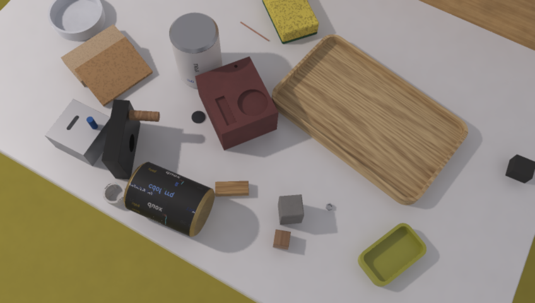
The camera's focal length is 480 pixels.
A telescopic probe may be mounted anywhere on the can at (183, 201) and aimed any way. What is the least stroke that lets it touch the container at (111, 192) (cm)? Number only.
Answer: 1.4
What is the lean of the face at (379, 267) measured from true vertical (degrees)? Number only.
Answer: 90
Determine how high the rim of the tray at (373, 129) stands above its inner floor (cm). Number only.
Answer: 1.7
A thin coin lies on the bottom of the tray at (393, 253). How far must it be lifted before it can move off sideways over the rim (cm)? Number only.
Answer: 1.3
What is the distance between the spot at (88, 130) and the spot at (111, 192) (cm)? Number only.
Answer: 9.8
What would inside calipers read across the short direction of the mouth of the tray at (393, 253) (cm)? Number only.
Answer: 4.6
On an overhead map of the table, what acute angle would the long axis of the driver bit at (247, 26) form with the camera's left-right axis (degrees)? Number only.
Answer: 38
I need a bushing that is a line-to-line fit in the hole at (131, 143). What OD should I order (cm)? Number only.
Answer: 2.8
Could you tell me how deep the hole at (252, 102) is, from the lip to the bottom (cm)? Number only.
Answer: 0.7
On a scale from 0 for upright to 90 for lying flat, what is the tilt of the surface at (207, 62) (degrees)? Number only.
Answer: 0
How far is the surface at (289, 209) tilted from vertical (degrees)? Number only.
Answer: 90
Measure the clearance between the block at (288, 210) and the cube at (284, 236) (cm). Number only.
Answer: 1.2
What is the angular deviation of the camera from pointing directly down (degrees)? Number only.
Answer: 23
